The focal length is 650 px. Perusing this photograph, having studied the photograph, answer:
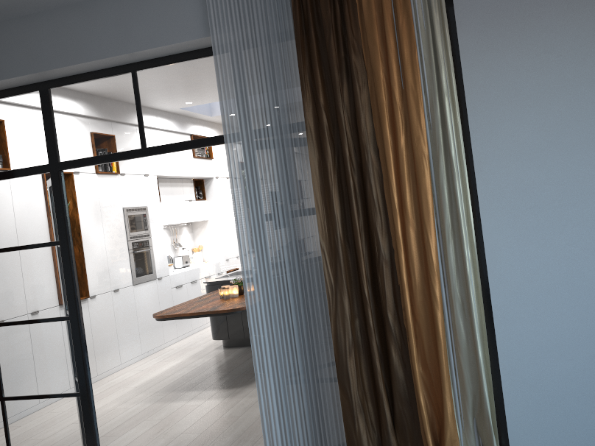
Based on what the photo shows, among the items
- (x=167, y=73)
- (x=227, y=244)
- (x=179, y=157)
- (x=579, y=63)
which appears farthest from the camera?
(x=227, y=244)

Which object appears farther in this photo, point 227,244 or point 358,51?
point 227,244

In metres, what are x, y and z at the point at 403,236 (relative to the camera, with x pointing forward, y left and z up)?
(3.49, -0.57, -0.07)

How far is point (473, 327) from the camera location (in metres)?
3.35

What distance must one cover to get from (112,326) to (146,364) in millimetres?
639

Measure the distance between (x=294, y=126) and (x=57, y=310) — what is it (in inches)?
83.9

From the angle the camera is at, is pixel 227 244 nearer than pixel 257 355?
No

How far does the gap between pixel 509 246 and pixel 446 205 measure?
397mm

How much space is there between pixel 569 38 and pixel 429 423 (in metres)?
2.13

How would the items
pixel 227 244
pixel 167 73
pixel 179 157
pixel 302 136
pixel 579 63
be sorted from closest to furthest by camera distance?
pixel 579 63 < pixel 302 136 < pixel 167 73 < pixel 179 157 < pixel 227 244

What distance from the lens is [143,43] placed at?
3.97 m

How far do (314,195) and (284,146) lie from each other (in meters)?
0.37

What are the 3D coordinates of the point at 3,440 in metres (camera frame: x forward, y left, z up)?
(4.69, 2.07, -1.53)

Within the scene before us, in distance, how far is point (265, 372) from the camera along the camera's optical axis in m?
3.79

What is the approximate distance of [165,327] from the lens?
29.8 ft

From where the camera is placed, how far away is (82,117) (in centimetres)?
437

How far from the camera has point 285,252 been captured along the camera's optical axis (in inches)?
146

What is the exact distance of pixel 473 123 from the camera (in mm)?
3435

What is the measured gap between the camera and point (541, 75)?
3325 mm

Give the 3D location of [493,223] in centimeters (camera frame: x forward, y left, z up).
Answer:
(343, -104, 0)

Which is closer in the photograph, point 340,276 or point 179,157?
point 340,276

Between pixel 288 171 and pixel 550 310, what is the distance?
5.23 ft

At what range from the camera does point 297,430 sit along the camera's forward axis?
12.4ft
